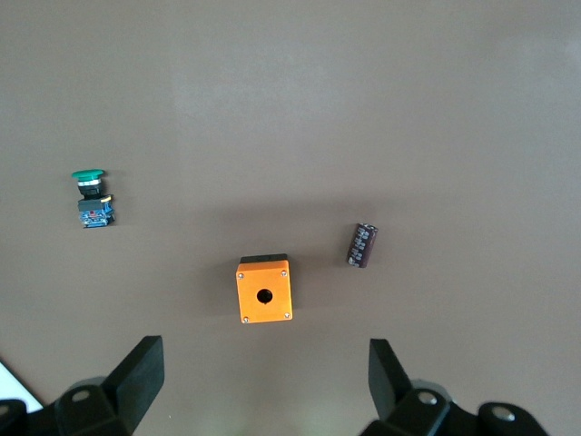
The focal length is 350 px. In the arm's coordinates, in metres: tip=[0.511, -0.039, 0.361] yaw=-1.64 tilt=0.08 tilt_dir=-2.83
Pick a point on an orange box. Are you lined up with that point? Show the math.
Orange box: at (264, 292)
Spot straight below the gripper: (275, 212)
Gap right in the image ≈ -0.017 m
Gap up in the image ≈ -0.106 m
Image right, in the arm's axes = (cos(yaw), sin(yaw)) = (cos(-1.64), sin(-1.64)) = (-0.069, -0.998)
Image up, in the arm's axes = (-sin(yaw), cos(yaw)) = (0.998, -0.069)
Move = gap right × image right + gap up × image up = -0.017 × (-0.069, -0.998) + (-0.106) × (0.998, -0.069) = (-0.105, 0.024) m
Target = tip + move = (0.511, -0.039) + (-0.105, 0.024) = (0.406, -0.015) m
Distance to move = √((-0.105)² + 0.024²) = 0.108 m
Lined up (within 0.02 m)? 0.108 ≥ 0.02, so no
